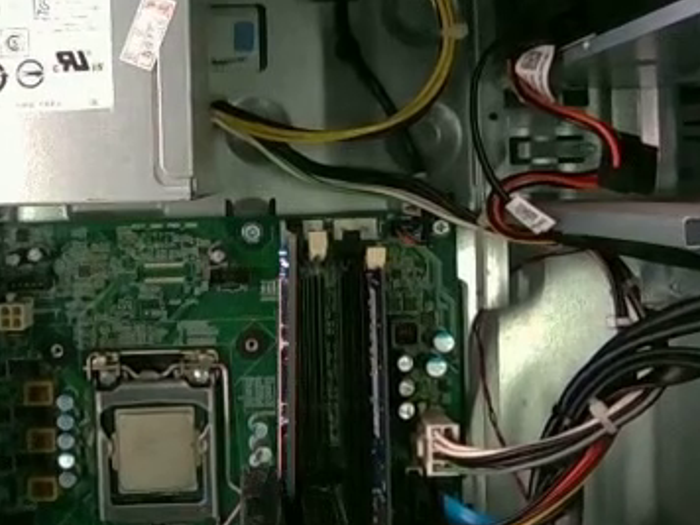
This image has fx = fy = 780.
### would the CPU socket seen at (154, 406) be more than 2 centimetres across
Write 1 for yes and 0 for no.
1

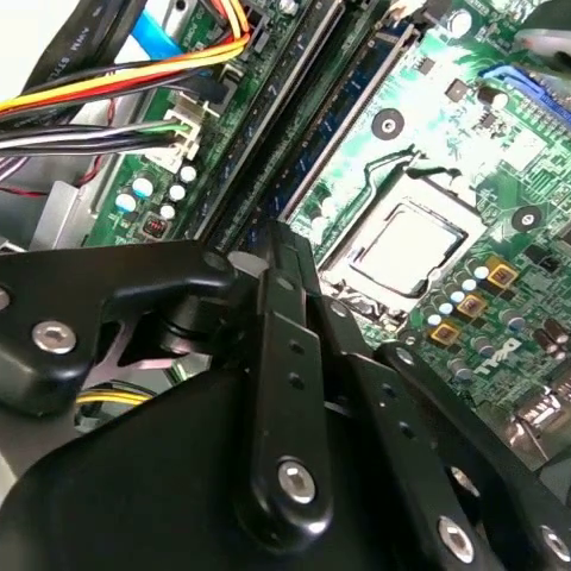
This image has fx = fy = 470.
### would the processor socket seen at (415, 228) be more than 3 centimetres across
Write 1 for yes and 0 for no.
1

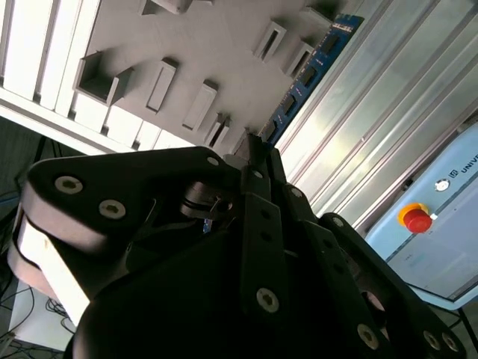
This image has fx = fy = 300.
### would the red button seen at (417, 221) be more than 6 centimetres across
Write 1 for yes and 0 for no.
0

